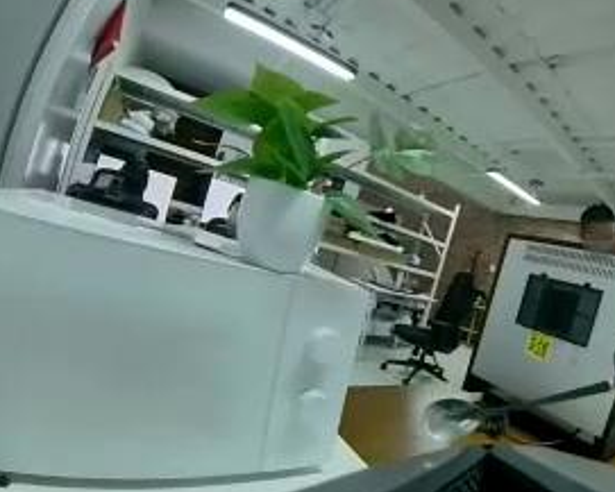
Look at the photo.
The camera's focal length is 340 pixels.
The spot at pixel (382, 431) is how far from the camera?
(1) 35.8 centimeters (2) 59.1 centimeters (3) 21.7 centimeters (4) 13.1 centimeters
2
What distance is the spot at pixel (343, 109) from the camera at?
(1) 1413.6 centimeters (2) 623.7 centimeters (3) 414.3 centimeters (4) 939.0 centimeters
3
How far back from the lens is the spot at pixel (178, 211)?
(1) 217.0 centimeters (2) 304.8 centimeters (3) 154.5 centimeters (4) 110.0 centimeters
2
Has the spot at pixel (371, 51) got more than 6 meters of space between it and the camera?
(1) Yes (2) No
2
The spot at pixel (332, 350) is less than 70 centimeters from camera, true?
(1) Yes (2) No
1
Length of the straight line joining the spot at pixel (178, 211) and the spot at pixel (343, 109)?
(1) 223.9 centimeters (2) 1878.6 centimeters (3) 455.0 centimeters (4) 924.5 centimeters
1
